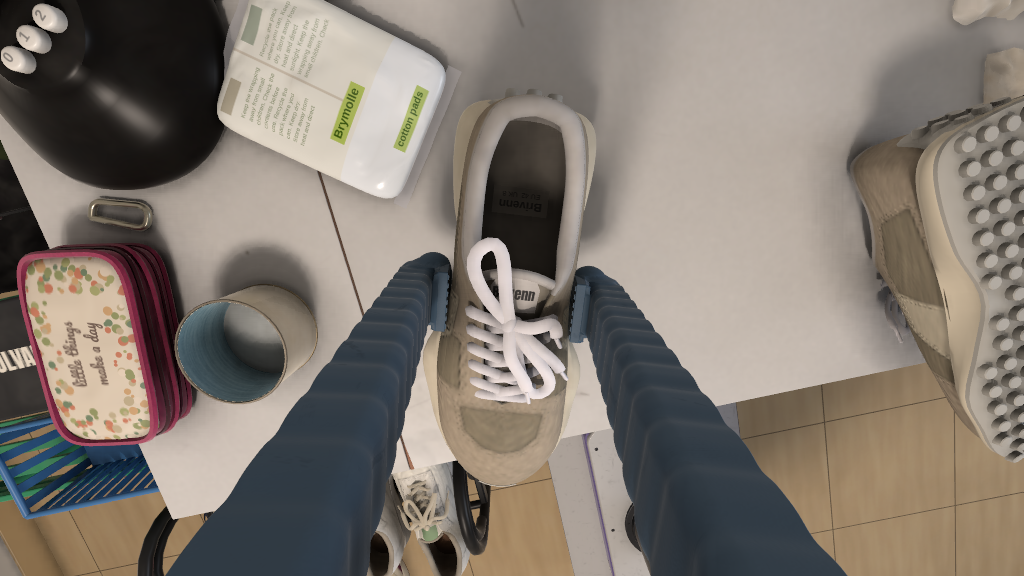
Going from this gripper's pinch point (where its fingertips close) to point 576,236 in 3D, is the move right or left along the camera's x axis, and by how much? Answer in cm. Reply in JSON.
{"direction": "right", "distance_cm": 3.8}

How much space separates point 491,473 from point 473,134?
225mm

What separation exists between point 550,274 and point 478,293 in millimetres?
94

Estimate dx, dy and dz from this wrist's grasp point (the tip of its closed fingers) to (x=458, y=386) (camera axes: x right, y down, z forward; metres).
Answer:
(-0.033, 0.058, -0.019)

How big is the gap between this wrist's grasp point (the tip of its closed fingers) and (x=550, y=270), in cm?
3.4

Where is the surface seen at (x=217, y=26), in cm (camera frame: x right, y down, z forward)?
(-21.9, -19.4, 32.9)

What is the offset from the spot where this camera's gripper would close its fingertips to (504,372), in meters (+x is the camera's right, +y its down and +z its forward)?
(-0.003, 0.047, -0.033)

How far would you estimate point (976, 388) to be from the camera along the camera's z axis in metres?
0.307

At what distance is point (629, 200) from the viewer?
37.3 cm

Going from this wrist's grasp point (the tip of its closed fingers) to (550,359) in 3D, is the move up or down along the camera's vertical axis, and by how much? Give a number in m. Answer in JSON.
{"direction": "down", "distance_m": 0.036}

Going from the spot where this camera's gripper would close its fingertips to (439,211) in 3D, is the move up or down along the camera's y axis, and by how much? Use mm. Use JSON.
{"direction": "up", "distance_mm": 70}

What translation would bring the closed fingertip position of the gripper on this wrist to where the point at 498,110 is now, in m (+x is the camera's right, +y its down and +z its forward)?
(-0.005, -0.092, -0.086)

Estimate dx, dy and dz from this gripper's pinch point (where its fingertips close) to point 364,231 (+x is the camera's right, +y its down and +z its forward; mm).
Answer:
(-124, -53, 73)

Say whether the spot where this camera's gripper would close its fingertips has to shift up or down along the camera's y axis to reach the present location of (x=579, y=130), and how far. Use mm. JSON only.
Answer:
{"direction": "up", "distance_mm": 84}

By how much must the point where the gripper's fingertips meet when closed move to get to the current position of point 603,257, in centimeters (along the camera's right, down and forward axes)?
(8.1, -3.2, 8.1)

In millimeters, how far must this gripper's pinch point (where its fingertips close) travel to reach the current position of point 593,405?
171

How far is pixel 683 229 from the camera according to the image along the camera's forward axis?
37.9 centimetres

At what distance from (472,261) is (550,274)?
9.9cm

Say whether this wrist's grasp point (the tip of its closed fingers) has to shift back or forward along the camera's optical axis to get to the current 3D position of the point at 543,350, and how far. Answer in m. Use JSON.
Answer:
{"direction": "back", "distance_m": 0.055}

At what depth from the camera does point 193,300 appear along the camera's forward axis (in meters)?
0.388
